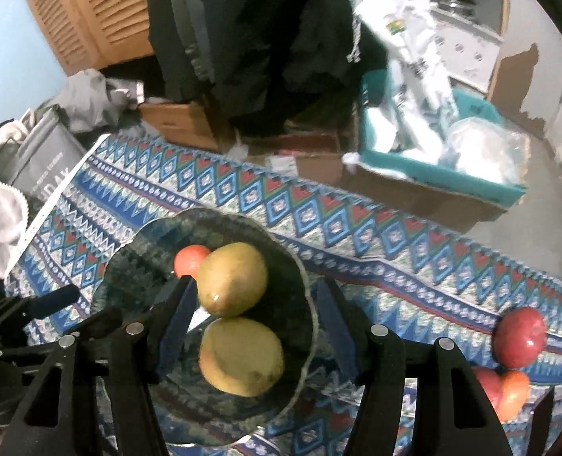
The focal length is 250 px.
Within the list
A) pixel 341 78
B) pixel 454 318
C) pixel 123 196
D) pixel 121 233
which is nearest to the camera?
pixel 454 318

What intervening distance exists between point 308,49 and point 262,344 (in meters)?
0.496

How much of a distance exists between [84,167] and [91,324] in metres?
0.389

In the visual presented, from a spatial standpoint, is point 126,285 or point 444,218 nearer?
point 126,285

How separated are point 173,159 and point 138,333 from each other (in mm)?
317

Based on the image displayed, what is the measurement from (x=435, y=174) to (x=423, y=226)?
15.3 centimetres

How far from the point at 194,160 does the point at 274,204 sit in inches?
5.51

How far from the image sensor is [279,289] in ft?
0.721

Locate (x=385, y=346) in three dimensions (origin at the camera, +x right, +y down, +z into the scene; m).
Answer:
(0.035, 0.039, 0.069)

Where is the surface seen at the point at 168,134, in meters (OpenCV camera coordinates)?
(-0.414, -0.352, 0.800)

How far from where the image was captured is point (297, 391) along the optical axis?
0.156 meters

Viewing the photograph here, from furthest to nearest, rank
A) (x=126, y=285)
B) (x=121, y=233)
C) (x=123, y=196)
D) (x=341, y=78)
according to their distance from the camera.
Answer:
1. (x=341, y=78)
2. (x=123, y=196)
3. (x=121, y=233)
4. (x=126, y=285)

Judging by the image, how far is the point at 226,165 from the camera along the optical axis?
1.023 ft

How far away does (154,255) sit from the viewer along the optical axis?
0.923ft

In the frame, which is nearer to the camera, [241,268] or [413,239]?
[241,268]

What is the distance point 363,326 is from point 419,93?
0.400 metres

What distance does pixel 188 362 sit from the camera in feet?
0.720

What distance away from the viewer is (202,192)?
31.0 cm

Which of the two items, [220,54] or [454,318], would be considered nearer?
[454,318]

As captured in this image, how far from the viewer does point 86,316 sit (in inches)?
9.57

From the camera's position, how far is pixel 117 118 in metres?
0.616

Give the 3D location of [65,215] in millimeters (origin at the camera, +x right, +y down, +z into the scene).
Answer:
(-375, -19, 307)

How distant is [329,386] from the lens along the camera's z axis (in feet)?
0.574
